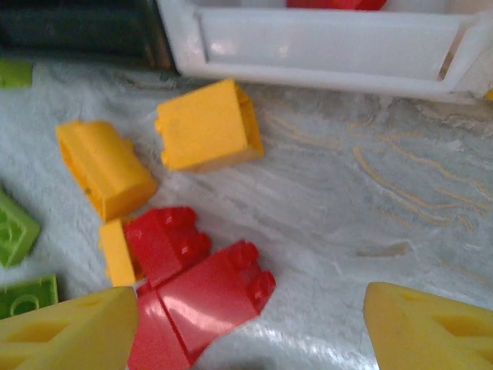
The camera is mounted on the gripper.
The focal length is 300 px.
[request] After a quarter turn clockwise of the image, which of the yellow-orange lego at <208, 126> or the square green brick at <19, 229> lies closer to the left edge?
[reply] the square green brick
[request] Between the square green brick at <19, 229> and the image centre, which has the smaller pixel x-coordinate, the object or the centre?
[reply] the object
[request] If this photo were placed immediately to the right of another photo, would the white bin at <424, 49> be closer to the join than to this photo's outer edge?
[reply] no
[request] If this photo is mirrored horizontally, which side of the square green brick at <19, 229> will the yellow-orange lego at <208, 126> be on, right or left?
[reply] left
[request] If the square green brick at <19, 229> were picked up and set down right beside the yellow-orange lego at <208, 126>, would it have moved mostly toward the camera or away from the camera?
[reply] toward the camera
